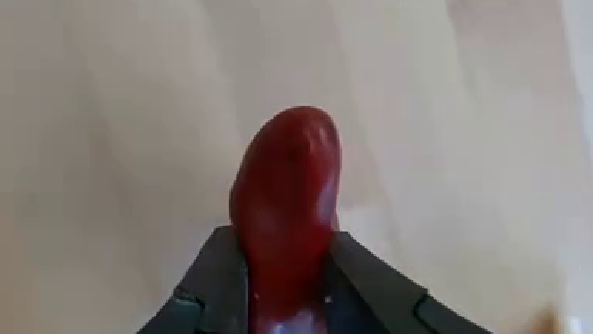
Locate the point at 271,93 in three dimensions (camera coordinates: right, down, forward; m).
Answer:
(-0.010, -0.028, 0.191)

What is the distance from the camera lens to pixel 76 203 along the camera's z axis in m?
0.18

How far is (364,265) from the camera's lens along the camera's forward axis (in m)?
0.09

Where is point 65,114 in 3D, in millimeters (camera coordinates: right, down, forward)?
(-83, -19, 173)

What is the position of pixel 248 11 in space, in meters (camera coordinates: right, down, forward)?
(-0.018, -0.058, 0.185)

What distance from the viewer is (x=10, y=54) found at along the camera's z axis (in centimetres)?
16.6

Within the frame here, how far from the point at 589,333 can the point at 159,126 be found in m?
0.21

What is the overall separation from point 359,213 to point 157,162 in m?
0.08

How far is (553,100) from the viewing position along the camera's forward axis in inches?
8.71

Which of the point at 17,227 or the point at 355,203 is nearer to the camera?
the point at 17,227

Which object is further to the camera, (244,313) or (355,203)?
(355,203)

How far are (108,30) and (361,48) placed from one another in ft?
0.31

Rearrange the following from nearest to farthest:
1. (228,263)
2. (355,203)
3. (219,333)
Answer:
1. (219,333)
2. (228,263)
3. (355,203)

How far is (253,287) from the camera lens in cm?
8.9

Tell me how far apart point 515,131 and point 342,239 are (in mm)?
145

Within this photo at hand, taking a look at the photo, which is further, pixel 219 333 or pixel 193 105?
pixel 193 105

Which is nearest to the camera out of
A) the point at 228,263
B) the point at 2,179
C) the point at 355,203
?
the point at 228,263

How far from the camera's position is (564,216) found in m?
0.23

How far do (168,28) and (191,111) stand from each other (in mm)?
31

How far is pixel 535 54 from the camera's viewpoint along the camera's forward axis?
0.22 meters

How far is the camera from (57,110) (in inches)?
6.76

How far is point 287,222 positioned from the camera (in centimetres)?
9.5

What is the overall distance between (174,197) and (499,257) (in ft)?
0.46
